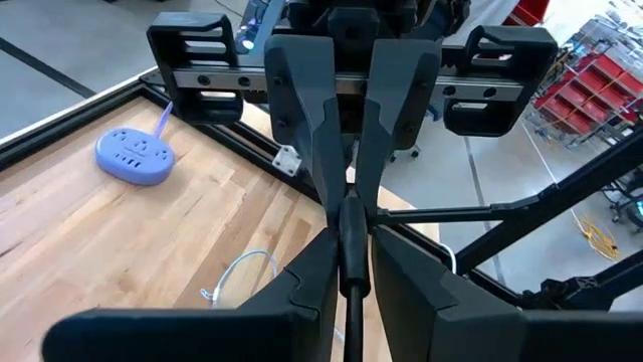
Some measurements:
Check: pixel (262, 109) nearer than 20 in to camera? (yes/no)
No.
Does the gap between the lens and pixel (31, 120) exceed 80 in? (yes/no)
No.
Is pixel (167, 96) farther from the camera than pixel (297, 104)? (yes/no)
Yes.
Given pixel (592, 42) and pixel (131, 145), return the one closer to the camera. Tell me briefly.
Weighing pixel (592, 42) against pixel (131, 145) for camera distance, the nearer is pixel (131, 145).
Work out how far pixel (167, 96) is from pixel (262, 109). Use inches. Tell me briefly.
The real-world distance between pixel (167, 96) and pixel (262, 109) is approximately 8.8 in.
